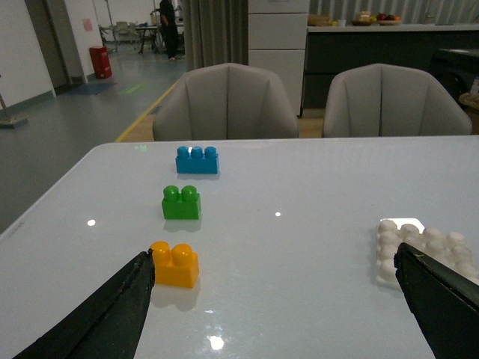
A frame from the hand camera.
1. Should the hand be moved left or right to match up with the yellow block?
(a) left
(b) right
a
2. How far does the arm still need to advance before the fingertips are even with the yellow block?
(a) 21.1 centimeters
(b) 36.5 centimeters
a
